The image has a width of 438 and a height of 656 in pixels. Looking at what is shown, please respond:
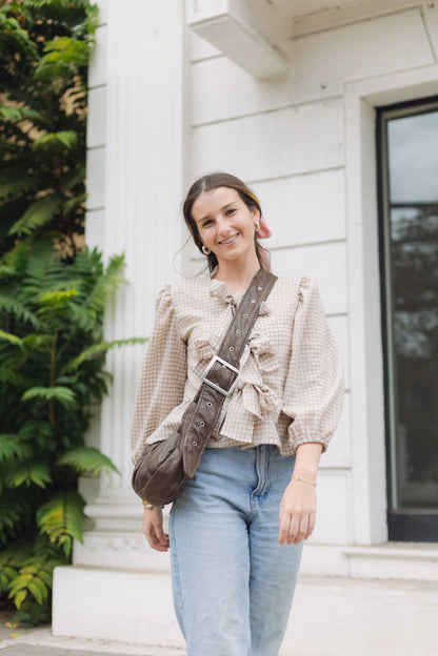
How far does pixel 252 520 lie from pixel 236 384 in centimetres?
37

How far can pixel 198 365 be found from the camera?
7.08ft

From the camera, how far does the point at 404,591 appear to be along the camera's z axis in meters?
3.61

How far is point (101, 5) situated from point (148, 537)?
169 inches

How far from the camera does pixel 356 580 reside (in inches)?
153

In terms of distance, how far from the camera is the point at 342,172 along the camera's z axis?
443 cm

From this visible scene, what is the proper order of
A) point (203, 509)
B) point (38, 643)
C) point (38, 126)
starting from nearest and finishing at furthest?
point (203, 509)
point (38, 643)
point (38, 126)

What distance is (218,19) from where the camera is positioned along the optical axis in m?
4.10

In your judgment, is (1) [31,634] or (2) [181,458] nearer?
(2) [181,458]

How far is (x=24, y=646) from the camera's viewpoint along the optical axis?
13.4 ft

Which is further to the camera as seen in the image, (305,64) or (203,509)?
(305,64)

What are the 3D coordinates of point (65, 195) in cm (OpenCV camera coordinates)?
(-114, -100, 556)

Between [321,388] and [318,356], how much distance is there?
97mm

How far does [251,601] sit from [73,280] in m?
3.18

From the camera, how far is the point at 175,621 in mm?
4070

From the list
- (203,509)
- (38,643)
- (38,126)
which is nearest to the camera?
(203,509)

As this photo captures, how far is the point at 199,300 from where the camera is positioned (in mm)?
2236

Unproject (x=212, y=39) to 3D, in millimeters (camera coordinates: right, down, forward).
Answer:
(-39, -1662, 4277)

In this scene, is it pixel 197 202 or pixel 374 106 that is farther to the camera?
pixel 374 106

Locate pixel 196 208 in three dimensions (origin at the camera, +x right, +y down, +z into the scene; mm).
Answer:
(-68, -360, 2242)

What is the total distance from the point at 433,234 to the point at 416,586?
6.64ft

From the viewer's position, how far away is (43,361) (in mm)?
4777

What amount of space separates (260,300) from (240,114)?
2.93 metres
